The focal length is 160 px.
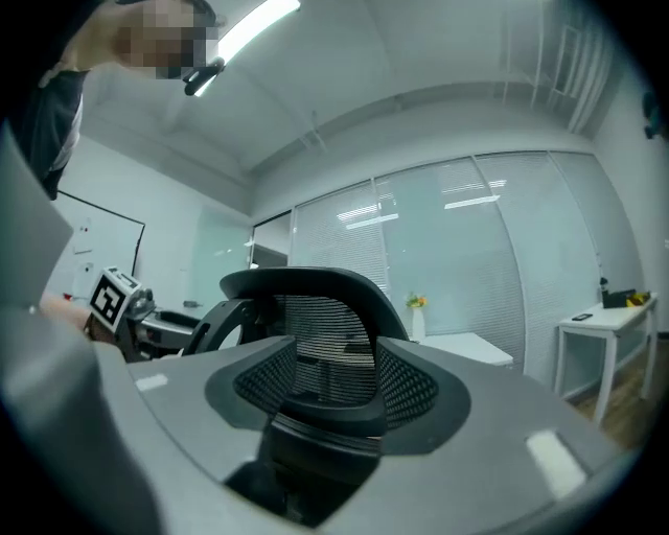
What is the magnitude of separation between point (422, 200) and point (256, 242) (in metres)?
2.358

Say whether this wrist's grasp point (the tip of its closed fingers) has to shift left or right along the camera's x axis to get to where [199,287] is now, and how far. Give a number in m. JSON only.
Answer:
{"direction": "left", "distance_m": 1.696}

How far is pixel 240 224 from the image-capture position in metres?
2.261

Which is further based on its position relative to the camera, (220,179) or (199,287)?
(220,179)

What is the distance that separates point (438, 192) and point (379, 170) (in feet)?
2.184

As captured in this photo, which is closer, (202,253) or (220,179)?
(202,253)

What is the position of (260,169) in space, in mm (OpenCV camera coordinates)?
(-1429, -1826, 2622)

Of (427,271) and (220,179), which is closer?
(427,271)

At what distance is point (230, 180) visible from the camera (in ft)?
7.284

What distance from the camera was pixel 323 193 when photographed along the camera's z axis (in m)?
1.811

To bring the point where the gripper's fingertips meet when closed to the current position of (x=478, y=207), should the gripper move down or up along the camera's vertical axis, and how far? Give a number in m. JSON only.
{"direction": "up", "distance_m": 0.535}

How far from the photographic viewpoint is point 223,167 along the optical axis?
6.836 ft

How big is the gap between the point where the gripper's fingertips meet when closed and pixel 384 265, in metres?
1.309

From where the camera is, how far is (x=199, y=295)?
159.7 centimetres

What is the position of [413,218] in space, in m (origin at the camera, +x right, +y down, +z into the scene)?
(0.697, -0.403, 1.289)

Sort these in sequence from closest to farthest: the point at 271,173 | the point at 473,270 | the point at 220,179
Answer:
the point at 473,270 → the point at 220,179 → the point at 271,173

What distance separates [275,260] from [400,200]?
5.600ft

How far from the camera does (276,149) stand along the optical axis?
2106 millimetres

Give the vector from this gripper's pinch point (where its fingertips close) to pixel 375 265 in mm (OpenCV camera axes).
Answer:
(370, -38, 1269)

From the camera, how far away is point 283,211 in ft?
6.953

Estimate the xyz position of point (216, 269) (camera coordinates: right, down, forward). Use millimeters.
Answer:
(-1605, 66, 1860)

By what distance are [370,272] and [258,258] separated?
175.4 centimetres

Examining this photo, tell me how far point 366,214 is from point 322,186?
0.763 metres

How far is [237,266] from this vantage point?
215.0 centimetres

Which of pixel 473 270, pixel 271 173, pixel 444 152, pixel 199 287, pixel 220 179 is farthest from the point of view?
pixel 271 173

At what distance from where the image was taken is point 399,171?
1.426 metres

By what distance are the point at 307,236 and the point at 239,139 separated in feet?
6.515
